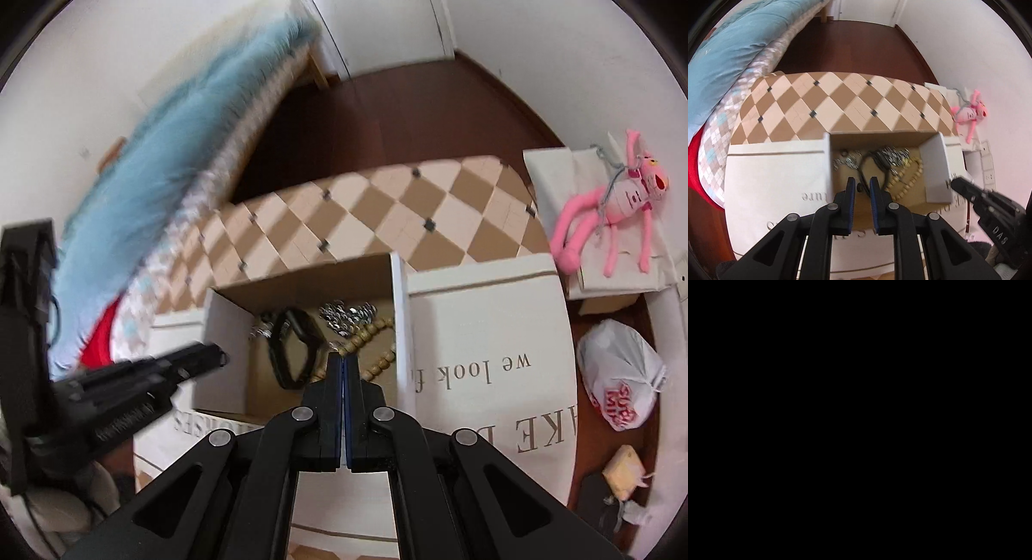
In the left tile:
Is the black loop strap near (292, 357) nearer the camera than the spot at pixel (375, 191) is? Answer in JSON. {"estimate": true}
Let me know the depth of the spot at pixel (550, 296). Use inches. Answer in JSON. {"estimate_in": 7.4}
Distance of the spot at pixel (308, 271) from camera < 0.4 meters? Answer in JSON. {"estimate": true}
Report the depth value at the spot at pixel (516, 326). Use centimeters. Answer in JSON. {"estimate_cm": 19.2}
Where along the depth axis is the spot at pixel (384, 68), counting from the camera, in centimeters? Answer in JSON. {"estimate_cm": 148.9}
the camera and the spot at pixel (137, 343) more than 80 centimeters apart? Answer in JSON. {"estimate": false}
